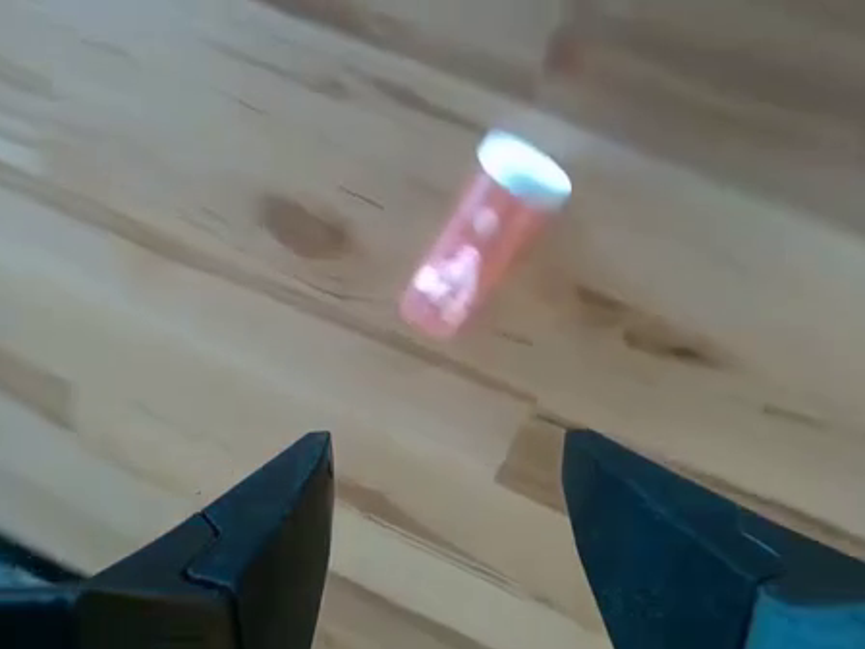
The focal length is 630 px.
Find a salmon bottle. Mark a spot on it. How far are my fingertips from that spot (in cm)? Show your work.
Where the fingertips would meet: at (459, 456), depth ~ 10.9 cm
Salmon bottle: at (516, 192), depth ~ 19.4 cm
Forward = object depth - fingertip depth = 19.4 - 10.9 = 8.5 cm
Right of the fingertips ~ 2.6 cm
Down from the fingertips ~ -6.7 cm
Straight-line distance = sqrt(forward**2 + right**2 + down**2) = sqrt(8.5**2 + 2.6**2 + (-6.7)**2) = 11.1 cm
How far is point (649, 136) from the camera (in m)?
0.177
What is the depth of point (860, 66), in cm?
15.7
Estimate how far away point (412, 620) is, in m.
0.297
